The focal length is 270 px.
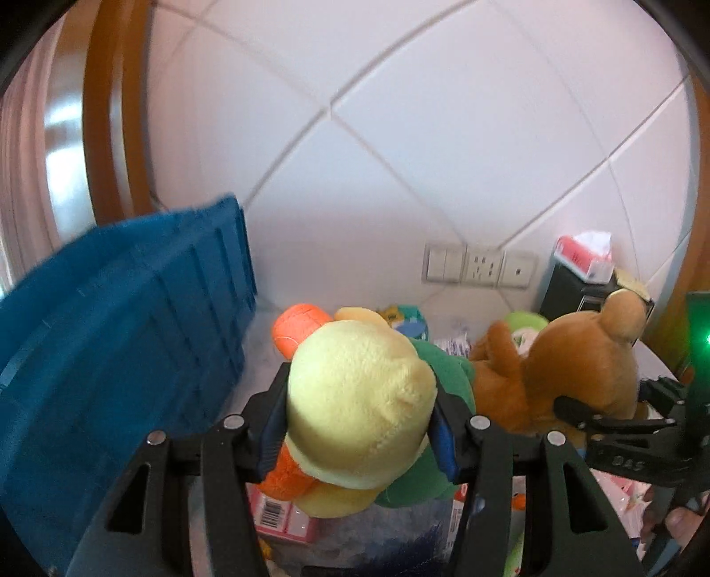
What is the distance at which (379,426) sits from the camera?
0.084m

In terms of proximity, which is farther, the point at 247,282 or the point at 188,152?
the point at 188,152

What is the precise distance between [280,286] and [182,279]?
1.253 ft

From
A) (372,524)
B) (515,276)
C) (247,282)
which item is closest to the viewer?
(372,524)

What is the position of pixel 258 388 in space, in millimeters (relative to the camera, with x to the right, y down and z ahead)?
(-168, 157, 444)

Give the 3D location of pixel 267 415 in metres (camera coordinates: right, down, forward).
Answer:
(-0.028, 0.037, 0.080)

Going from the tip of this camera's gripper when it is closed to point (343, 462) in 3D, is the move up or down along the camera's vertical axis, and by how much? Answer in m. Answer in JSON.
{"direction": "down", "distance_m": 0.023}

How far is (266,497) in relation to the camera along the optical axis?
0.768 ft

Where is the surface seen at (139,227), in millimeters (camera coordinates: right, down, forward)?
(-389, -131, 371)

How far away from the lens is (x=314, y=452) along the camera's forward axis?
0.288 ft

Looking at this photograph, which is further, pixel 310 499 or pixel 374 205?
pixel 374 205

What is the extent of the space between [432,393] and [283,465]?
0.075 meters

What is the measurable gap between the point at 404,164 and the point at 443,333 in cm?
34.9

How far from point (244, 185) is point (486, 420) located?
56.2 cm

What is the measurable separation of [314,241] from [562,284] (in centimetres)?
51.8

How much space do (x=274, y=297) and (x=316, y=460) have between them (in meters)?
0.572

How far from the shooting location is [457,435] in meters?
0.073

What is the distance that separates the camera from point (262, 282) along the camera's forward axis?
0.611 meters

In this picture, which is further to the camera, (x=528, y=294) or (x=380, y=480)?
(x=528, y=294)

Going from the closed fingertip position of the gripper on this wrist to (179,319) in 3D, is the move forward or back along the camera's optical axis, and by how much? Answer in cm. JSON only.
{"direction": "forward", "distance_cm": 9.4}

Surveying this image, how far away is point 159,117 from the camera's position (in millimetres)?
398

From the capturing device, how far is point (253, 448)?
6.7cm

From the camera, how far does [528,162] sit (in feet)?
1.291

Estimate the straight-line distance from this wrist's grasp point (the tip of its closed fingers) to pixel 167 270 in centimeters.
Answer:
19.5

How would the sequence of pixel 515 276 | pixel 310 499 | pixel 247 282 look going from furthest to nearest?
pixel 515 276 > pixel 247 282 > pixel 310 499

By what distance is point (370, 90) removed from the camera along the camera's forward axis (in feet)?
1.219

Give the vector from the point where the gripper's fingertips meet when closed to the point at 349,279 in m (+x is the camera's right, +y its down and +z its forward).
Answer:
(-0.008, -0.078, 0.448)
